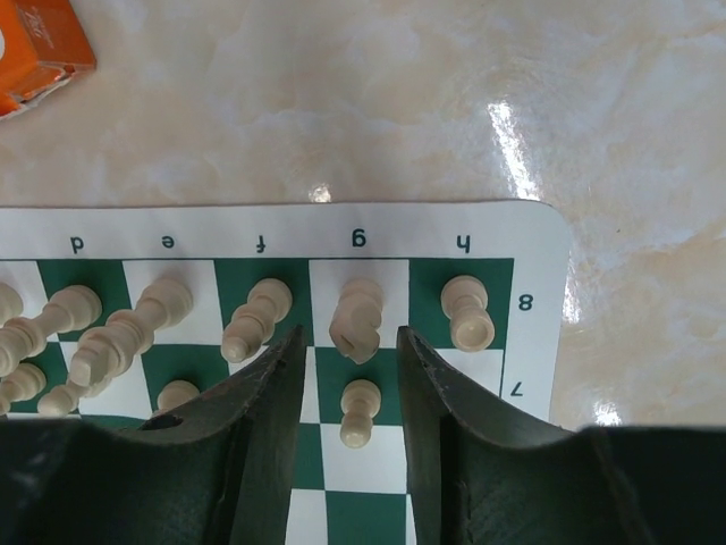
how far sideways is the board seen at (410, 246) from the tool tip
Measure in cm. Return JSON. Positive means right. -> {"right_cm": 2.1}
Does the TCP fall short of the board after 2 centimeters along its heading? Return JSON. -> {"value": true}
